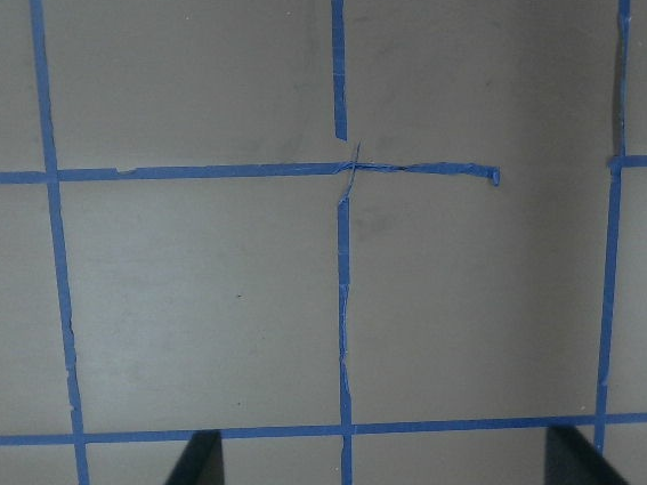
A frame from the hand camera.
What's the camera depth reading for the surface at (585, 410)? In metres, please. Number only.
0.486
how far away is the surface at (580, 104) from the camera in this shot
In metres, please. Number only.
0.445
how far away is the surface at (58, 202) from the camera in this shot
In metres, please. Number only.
0.459
